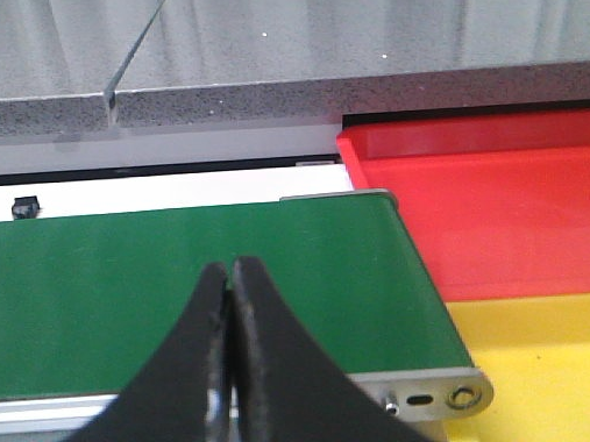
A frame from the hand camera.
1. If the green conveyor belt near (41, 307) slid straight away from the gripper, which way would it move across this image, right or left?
left
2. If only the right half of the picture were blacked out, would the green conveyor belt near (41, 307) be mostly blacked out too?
no
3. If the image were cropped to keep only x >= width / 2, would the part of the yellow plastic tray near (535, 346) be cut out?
no
